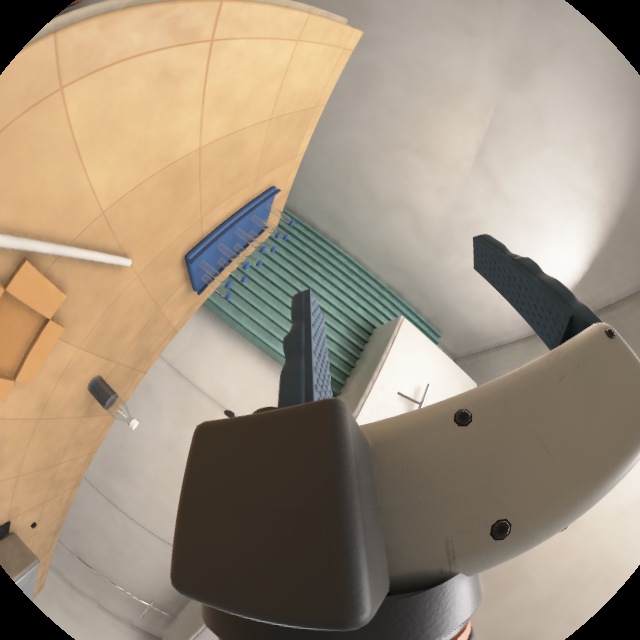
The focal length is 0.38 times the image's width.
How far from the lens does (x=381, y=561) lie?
2.3cm

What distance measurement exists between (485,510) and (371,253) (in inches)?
83.11

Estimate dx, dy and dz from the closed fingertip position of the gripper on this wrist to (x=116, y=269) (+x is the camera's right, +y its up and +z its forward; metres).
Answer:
(-0.461, 0.105, 0.270)

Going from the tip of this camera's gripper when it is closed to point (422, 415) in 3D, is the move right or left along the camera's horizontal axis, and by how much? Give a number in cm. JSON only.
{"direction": "right", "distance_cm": 2.4}

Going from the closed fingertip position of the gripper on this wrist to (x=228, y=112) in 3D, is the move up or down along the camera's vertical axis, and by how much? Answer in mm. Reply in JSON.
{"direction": "up", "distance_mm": 444}

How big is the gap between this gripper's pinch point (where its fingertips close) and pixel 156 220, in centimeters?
53.3

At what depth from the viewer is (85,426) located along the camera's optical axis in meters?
0.526

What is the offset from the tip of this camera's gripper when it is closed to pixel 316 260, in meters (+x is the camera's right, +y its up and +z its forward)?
(-0.028, 0.481, 1.828)

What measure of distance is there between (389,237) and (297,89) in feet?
4.736

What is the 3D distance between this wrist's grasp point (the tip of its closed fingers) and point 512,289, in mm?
103

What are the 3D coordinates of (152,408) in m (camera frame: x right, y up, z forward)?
(-1.174, -0.620, 1.343)

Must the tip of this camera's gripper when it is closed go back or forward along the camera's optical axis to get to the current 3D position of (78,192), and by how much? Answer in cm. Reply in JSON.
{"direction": "forward", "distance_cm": 6.5}

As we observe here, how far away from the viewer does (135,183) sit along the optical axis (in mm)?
309

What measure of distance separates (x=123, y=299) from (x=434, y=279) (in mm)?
2009

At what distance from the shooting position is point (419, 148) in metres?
1.109

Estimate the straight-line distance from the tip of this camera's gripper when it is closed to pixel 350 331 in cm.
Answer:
178.7

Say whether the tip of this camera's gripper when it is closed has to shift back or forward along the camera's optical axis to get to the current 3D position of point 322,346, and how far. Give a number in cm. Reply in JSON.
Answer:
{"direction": "back", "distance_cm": 2.6}

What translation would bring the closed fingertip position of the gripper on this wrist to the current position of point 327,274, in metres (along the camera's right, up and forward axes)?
(0.063, 0.370, 1.868)

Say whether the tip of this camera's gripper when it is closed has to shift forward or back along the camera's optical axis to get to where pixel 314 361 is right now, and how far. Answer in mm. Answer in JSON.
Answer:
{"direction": "back", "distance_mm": 46}

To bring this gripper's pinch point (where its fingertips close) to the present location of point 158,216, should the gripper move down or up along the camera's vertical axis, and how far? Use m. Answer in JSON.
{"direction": "up", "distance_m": 0.229}
